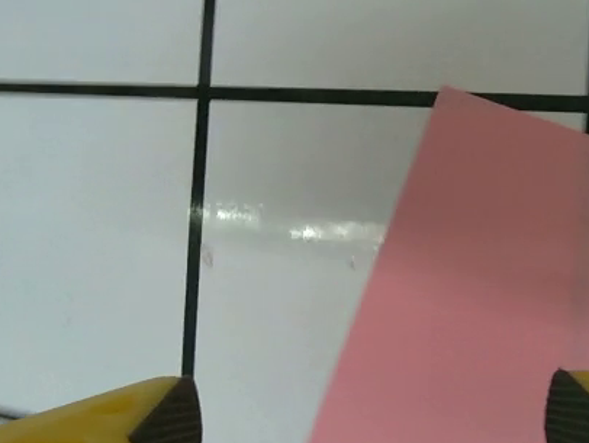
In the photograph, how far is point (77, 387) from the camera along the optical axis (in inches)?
7.02

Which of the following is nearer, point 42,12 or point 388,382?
point 388,382

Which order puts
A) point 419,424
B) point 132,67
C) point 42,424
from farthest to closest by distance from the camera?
point 132,67, point 419,424, point 42,424

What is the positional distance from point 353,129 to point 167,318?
7.4 cm

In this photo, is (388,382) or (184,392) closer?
(184,392)

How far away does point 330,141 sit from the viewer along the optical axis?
0.478 feet

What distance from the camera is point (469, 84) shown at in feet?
0.434

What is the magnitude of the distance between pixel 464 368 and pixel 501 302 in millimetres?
18

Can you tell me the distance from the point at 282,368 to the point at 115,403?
0.075 metres

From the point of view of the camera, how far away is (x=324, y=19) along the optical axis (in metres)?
0.145

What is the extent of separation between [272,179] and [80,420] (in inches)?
3.35

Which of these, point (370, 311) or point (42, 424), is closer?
point (42, 424)

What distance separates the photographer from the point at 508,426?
0.439ft

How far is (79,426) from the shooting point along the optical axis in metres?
0.077

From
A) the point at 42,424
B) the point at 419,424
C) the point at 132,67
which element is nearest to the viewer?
the point at 42,424

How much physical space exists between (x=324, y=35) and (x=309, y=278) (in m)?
0.062

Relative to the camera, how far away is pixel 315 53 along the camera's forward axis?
14.6 cm

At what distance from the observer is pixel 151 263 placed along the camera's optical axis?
0.167 meters

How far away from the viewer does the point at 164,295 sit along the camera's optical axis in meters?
0.166

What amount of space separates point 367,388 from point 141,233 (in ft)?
0.249

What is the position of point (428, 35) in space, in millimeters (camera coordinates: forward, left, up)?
(135, -33, 45)

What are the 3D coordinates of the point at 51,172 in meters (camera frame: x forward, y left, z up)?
(0.178, 0.071, 0.015)

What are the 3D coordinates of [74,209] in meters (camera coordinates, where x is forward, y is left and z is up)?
(0.175, 0.064, 0.004)
